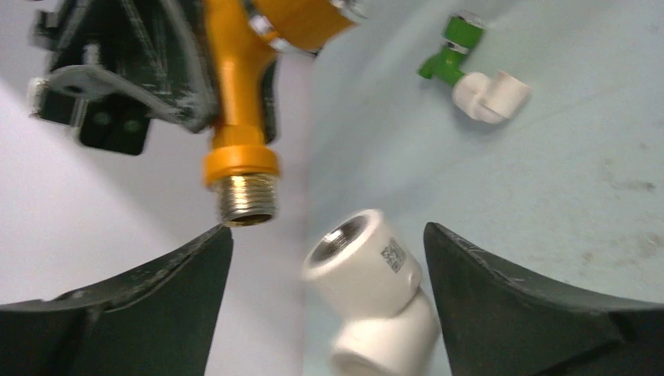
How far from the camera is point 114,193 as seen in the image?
2.079 ft

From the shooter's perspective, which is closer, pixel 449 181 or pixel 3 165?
pixel 449 181

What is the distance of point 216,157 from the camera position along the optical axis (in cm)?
11.2

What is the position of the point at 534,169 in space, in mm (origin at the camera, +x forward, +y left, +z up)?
(284, -170, 16)

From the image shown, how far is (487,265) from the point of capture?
0.096m

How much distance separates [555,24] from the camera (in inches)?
11.20

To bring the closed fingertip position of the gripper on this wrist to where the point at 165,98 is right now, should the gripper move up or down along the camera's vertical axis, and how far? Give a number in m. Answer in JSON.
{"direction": "up", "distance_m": 0.051}

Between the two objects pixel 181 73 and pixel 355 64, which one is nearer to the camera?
pixel 181 73

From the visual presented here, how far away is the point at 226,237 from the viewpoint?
14.1 centimetres

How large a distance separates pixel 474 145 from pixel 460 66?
9.9cm

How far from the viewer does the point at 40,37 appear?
161 millimetres

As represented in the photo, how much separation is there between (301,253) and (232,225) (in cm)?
64.8

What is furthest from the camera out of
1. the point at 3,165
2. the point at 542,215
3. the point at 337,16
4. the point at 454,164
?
the point at 3,165

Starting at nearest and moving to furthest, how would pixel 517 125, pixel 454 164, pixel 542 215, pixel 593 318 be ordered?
1. pixel 593 318
2. pixel 542 215
3. pixel 517 125
4. pixel 454 164

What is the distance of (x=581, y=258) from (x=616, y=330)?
23.8cm

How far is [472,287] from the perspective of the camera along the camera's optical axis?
9.9 cm

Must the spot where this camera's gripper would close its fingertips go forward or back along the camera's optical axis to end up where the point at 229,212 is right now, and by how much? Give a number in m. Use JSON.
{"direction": "back", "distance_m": 0.037}

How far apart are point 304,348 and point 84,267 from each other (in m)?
0.434

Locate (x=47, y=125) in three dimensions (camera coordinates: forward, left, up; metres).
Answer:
(0.619, 0.534, 0.117)

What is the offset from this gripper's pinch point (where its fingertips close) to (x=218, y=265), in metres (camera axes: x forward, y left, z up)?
(-0.020, 0.042, -0.012)

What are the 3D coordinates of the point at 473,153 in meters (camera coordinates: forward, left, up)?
(0.348, -0.144, 0.037)

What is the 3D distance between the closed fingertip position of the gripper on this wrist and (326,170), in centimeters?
55.2

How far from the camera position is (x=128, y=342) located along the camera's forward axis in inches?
2.85

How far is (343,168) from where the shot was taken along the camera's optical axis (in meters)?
0.625

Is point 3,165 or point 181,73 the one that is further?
point 3,165

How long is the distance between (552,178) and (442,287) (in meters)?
0.203

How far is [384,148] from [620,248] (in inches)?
12.66
